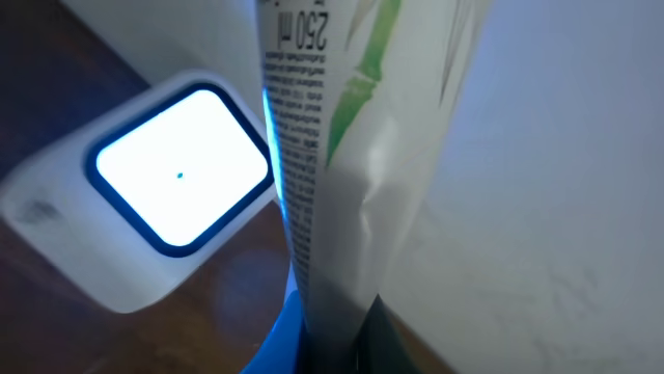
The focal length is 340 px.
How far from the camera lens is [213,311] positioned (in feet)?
0.82

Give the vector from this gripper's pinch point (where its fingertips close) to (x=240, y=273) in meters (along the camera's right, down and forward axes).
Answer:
(-0.072, 0.037, 0.180)

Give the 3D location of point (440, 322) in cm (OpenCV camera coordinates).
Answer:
(12.6, 15.4, 37.9)

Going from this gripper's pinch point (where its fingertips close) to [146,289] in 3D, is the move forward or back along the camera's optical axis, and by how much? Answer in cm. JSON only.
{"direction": "forward", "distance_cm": 7.7}

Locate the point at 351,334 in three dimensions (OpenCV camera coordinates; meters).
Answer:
(0.005, 0.032, 0.073)

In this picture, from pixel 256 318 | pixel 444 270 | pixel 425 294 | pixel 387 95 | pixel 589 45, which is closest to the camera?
pixel 387 95

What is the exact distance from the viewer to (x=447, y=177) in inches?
9.20

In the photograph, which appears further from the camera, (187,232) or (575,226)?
(575,226)

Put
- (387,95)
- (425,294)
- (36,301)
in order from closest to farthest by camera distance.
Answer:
(387,95) → (36,301) → (425,294)

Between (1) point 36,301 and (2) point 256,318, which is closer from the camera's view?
(1) point 36,301

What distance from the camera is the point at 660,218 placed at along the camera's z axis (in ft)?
0.67

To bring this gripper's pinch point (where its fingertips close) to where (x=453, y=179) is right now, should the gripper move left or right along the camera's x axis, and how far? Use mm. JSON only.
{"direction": "right", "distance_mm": 87}

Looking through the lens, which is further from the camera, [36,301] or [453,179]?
[453,179]

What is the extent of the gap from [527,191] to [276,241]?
0.21m

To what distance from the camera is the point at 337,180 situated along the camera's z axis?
0.203 ft

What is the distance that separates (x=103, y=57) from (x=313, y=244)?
0.836 feet

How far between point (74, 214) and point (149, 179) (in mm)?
36

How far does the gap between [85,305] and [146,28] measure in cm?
18.0

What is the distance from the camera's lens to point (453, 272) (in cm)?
30.8

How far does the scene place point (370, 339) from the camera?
66mm

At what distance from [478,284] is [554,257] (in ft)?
0.24

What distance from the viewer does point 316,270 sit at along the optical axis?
69 mm

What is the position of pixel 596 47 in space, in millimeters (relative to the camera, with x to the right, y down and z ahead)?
(124, -64, 154)

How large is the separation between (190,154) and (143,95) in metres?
0.04

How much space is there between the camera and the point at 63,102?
0.704 ft

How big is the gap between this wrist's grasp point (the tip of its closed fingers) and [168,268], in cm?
11.6

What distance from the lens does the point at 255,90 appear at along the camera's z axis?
0.763 feet
